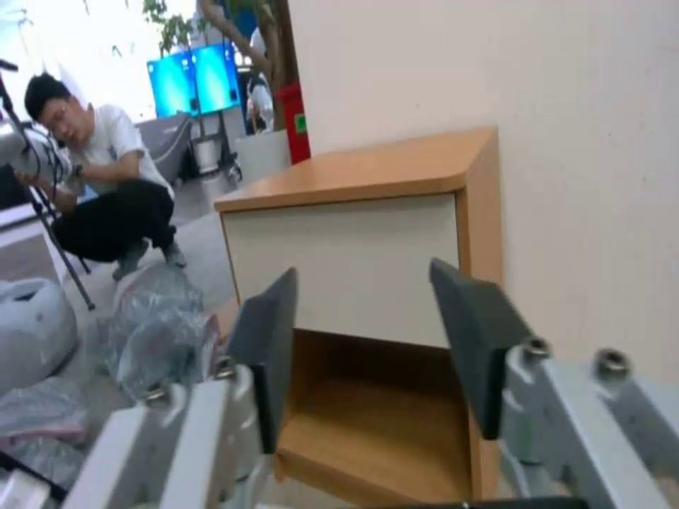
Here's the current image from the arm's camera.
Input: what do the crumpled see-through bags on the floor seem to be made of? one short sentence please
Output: they look like they're made of thin clear plastic.
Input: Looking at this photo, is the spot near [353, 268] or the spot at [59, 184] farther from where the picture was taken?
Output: spot at [59, 184]
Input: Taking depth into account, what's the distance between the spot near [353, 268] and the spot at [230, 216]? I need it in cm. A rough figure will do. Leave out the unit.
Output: 22
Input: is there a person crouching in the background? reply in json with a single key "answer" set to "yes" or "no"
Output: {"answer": "yes"}
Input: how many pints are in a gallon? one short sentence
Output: there are 8 pints in a gallon.
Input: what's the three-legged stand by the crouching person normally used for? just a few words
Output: holding a camera or device steady
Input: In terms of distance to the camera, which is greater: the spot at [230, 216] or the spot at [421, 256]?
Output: spot at [230, 216]
